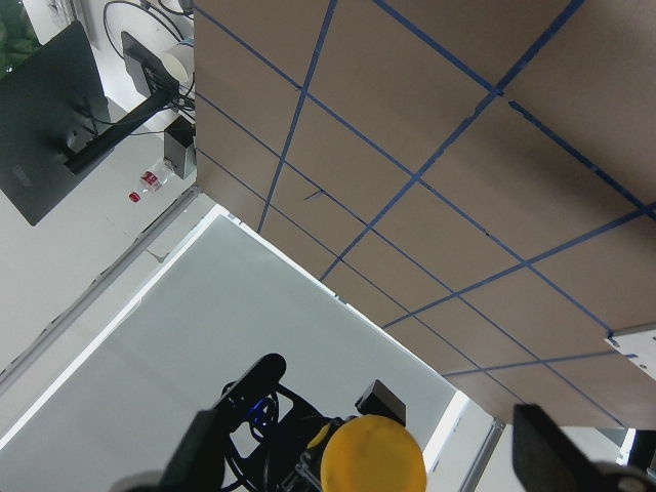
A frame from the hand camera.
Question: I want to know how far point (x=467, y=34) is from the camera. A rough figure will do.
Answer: Depth: 55 centimeters.

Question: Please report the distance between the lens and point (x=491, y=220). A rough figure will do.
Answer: 78 centimeters, roughly.

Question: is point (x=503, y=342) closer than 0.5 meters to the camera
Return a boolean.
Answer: false

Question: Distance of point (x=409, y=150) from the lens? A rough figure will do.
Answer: Estimated at 76 centimeters.

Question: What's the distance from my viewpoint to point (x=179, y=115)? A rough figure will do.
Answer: Its depth is about 130 centimeters.

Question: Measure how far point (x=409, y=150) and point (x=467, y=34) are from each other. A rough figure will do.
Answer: About 23 centimeters apart.

